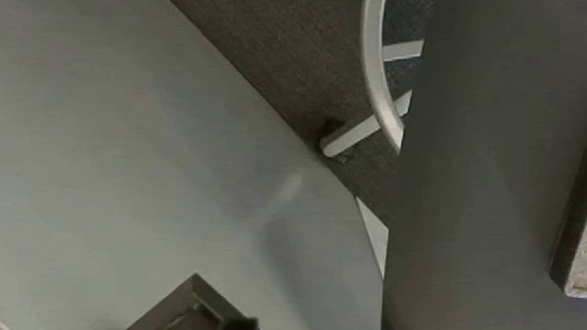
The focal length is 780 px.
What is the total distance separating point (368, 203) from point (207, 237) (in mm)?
720

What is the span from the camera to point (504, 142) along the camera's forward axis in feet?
1.679

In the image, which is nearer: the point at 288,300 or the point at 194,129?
the point at 288,300

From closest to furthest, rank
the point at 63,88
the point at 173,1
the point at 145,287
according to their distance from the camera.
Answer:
the point at 145,287 → the point at 63,88 → the point at 173,1

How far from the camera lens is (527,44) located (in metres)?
0.487

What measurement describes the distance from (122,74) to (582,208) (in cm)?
46.9

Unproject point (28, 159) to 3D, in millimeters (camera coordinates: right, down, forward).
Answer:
(-169, -3, 509)

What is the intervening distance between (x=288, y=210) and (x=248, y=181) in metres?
0.075

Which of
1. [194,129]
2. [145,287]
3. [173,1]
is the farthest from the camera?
[173,1]

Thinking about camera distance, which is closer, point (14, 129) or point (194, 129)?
point (14, 129)

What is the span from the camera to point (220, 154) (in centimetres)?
86.8

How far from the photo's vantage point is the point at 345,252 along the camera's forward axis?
101.3 centimetres

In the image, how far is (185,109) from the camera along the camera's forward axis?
882 millimetres

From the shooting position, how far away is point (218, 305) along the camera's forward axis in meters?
0.380

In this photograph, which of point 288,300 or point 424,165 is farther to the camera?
point 288,300

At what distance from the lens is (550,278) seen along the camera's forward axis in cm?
55.0

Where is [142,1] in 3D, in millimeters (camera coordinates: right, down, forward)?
(-203, -219, 1093)

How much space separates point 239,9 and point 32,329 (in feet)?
3.042

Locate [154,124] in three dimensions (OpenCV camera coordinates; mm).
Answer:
(-132, -38, 757)

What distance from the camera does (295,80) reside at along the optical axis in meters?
1.296

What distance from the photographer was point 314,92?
1.305m

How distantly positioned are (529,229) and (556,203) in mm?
25

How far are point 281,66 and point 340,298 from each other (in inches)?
21.00
